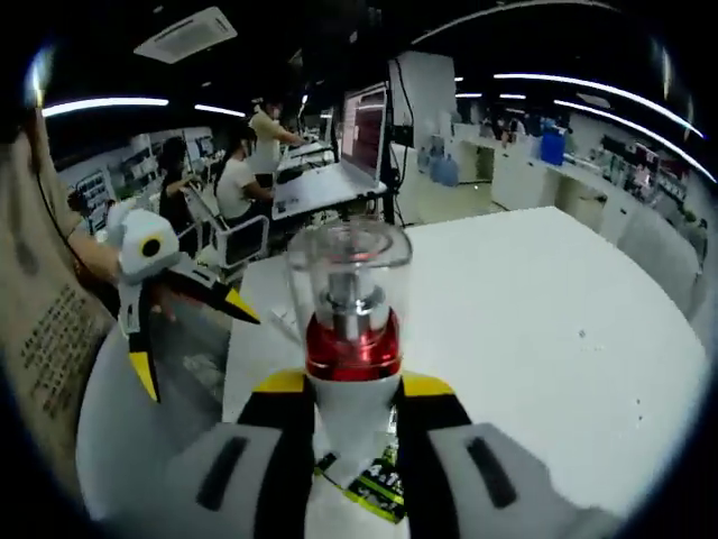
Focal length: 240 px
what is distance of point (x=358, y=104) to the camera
It's about 0.536 m away.
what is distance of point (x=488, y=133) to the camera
It's about 2.948 m away.
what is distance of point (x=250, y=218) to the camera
It's about 1.344 m away.
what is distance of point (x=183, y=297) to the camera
It's about 0.234 m away.
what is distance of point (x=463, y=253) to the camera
It's about 0.508 m away.
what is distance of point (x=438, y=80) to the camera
It's about 3.227 m away.
